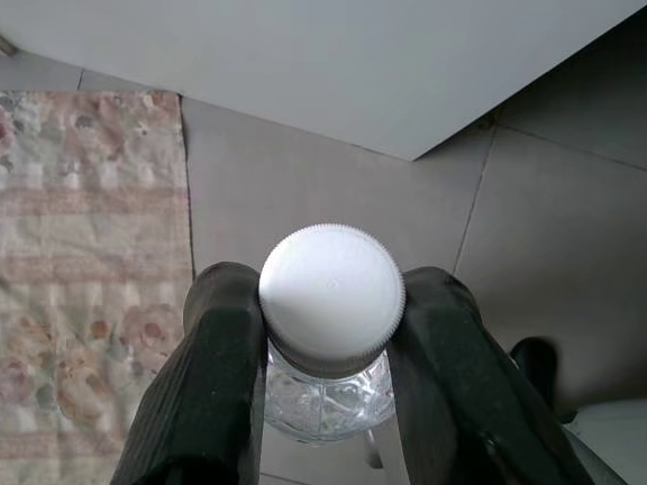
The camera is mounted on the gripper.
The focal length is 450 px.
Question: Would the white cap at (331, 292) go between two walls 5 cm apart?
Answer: yes

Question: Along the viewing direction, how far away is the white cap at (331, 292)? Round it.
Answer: 8 cm

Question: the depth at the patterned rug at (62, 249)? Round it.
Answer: 63 cm

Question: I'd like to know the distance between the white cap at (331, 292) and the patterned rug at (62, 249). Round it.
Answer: 65 cm

